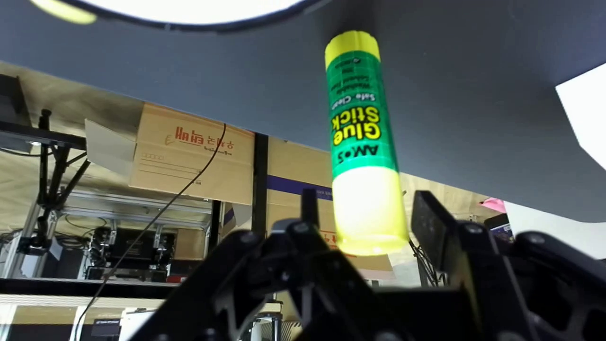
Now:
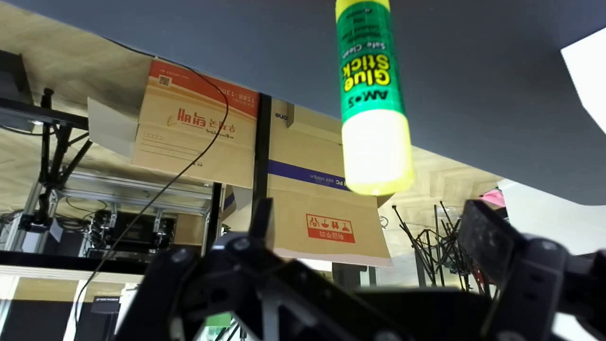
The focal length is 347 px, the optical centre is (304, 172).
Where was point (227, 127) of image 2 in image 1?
[225, 143]
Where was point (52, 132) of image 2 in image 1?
[50, 153]
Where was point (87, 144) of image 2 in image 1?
[86, 164]
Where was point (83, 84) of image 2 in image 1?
[80, 104]
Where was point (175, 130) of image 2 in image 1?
[174, 149]
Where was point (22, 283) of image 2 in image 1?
[21, 310]
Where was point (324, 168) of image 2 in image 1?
[322, 182]
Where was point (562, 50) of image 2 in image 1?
[557, 87]
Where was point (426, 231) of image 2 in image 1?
hidden
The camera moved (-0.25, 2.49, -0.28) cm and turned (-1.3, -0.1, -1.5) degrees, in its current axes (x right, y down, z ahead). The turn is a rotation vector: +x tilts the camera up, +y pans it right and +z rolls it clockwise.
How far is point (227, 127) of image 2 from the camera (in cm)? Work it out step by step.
Match in image 1: (225, 143)
Lens distortion: small
Without the rotation = (225, 143) rotated by (1.3, 0.1, 1.5) degrees = (226, 133)
Disparity in y = 133 - 127 = 6 px, too small to triangulate
Depth ≈ 129.6 cm
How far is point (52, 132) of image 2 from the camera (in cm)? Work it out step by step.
Match in image 1: (50, 153)
Lens distortion: small
Without the rotation = (50, 153) rotated by (1.3, 0.1, 1.5) degrees = (51, 138)
Disparity in y = 138 - 132 = 6 px, too small to triangulate
Depth ≈ 148.8 cm
